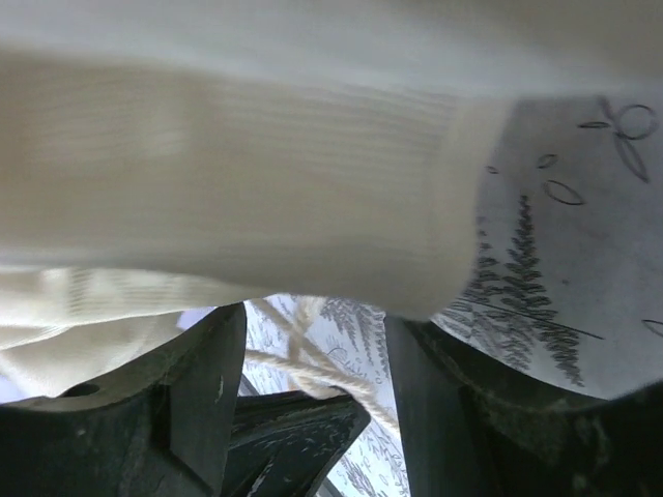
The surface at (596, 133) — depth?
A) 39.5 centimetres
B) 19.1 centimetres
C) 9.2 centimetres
C
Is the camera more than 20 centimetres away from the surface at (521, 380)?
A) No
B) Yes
A
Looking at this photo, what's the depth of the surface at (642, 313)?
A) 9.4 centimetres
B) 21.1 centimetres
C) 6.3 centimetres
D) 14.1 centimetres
A
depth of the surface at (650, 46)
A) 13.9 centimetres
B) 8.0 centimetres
B
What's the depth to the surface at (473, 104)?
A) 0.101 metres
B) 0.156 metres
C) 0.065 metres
A
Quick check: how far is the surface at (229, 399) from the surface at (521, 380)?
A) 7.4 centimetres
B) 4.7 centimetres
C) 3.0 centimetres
A
